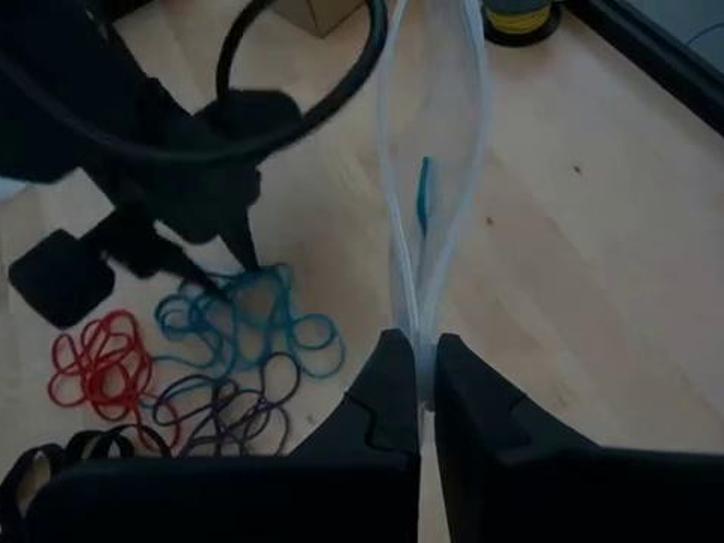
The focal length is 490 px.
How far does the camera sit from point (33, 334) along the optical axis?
14.86 inches

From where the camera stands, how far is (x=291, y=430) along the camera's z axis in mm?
302

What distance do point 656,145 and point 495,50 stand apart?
148 mm

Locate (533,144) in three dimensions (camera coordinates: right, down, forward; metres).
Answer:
(0.123, -0.092, 0.351)

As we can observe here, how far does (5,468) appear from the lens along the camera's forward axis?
33.4 centimetres

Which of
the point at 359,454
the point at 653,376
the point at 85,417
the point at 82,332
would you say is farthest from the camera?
the point at 82,332

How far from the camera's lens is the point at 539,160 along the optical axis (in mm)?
344

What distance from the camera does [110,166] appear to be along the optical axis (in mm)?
236

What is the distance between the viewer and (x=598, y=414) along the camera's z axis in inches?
10.57

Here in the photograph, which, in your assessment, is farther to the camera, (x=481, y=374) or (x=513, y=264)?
(x=513, y=264)

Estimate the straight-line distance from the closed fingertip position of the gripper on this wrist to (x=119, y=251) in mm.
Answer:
210

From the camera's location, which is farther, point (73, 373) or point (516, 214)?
point (73, 373)

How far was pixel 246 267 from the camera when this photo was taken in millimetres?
343

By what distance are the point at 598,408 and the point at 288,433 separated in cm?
18.1

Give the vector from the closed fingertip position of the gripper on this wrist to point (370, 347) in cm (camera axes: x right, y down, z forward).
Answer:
(-0.6, 3.0, 20.5)

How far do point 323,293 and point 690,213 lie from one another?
24.1 centimetres

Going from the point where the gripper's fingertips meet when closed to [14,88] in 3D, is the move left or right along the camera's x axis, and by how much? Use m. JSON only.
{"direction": "left", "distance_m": 0.124}

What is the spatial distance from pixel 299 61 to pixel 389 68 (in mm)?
88

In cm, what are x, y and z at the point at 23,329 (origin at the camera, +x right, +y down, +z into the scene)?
(-26.4, 4.5, 38.1)

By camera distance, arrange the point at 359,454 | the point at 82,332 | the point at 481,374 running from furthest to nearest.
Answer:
1. the point at 82,332
2. the point at 481,374
3. the point at 359,454

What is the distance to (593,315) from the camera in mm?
291

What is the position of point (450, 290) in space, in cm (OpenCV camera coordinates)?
(5.7, 1.2, 31.8)

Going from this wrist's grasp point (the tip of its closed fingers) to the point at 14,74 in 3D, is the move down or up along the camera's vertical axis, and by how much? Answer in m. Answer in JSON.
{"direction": "up", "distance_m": 0.079}

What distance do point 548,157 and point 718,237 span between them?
4.57 inches

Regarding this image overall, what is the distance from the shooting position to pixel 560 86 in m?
0.37

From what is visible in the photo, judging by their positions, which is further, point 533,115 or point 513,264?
point 533,115

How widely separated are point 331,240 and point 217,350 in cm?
10.9
